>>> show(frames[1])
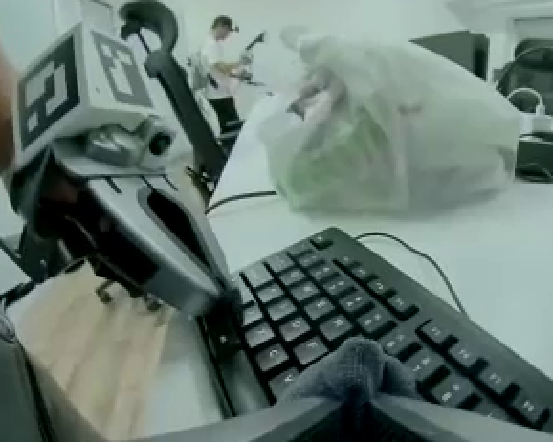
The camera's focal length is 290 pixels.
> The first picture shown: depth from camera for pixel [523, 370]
9.6 centimeters
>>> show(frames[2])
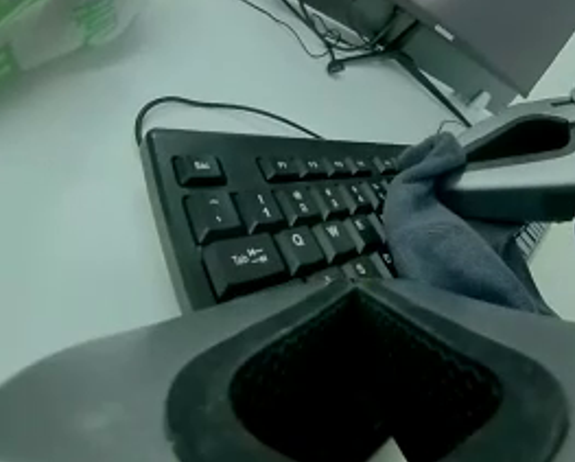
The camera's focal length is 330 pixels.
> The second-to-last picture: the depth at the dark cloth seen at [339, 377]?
9.7 centimeters
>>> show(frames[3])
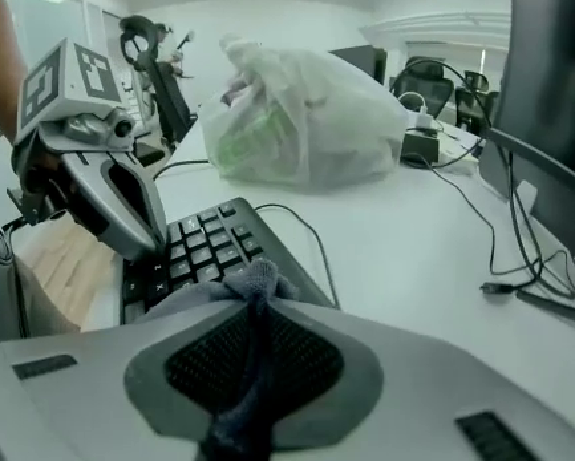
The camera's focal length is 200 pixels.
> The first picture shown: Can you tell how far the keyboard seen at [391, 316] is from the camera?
14.4 centimeters
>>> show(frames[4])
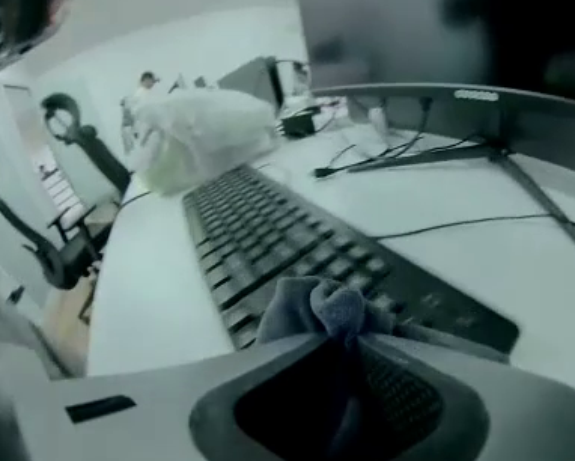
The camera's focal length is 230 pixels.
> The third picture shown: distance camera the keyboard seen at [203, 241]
16.1 centimeters
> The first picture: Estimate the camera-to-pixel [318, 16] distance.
353.4 centimeters
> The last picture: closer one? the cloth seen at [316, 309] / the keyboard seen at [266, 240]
the cloth
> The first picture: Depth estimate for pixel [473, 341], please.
11.6 centimeters
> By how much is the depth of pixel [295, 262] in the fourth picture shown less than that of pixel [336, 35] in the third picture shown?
269.2 centimeters
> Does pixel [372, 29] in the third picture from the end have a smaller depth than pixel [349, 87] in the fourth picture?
no
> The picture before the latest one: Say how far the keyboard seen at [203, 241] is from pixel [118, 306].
9.0 centimeters
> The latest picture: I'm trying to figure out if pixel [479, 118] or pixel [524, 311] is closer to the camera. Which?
pixel [524, 311]
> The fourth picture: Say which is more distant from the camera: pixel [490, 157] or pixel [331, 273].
pixel [490, 157]
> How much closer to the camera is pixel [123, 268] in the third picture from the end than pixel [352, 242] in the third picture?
9.1 centimeters
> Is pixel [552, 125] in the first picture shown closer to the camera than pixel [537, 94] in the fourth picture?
no
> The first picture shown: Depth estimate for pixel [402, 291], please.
15.8 centimeters
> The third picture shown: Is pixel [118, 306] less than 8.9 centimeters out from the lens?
no
